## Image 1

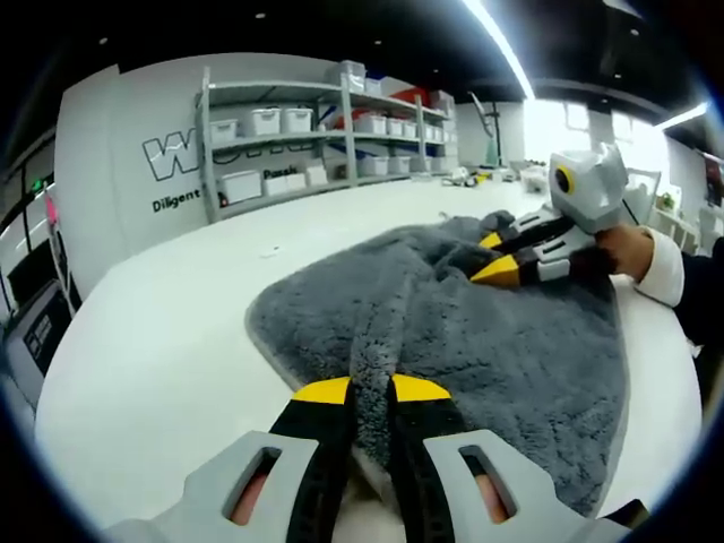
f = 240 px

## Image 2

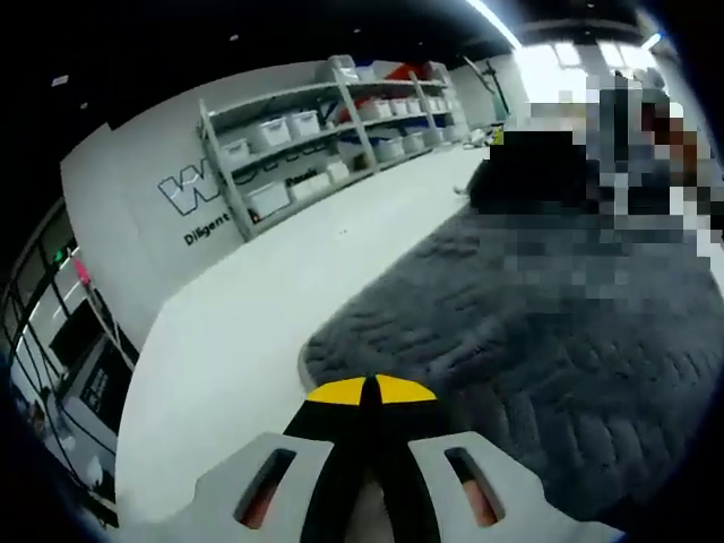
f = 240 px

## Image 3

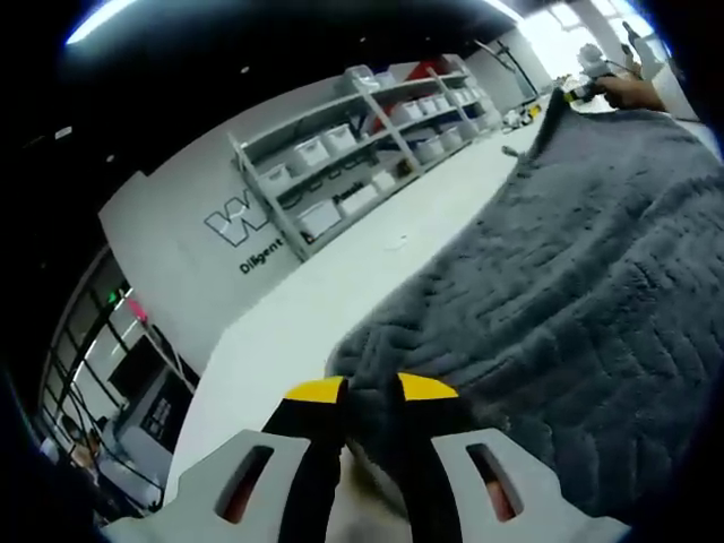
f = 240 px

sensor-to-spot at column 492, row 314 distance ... 0.4 ft
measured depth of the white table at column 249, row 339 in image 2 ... 0.8 ft
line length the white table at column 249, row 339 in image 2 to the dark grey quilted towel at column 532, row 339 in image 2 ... 0.8 ft
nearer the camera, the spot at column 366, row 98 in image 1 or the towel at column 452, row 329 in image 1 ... the towel at column 452, row 329 in image 1
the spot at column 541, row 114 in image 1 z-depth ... 11.0 ft
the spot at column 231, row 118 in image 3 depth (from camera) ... 6.9 ft
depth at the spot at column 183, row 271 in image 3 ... 6.3 ft
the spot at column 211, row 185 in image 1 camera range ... 4.9 ft
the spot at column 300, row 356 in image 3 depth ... 0.8 ft
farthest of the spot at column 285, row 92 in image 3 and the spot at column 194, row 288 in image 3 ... the spot at column 285, row 92 in image 3
